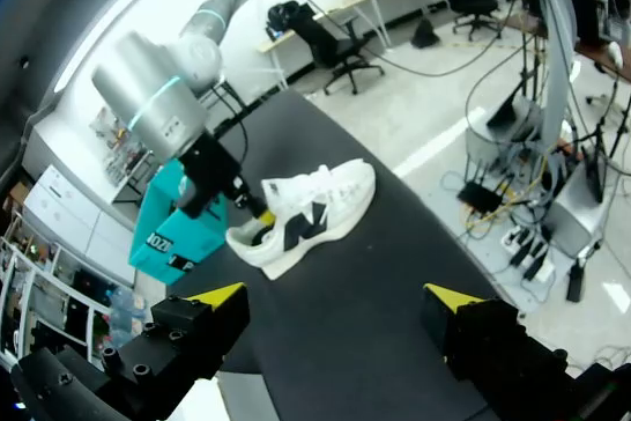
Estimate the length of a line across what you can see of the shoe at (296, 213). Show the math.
Physical span ≈ 27.9 cm
Endpoints: (235, 251), (372, 167)
Span in pixels = √((372 - 235)² + (251 - 167)²) = 161 px
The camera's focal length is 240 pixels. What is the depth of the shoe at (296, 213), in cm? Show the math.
Distance = focal length × physical span / span in pixels = 240 × 27.9 / 161 = 41.6 cm
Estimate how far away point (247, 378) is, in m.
0.292
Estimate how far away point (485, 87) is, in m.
1.562
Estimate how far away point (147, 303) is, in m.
1.878
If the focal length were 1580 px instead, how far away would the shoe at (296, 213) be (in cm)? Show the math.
Distance = focal length × physical span / span in pixels = 1580 × 27.9 / 161 = 273.8 cm
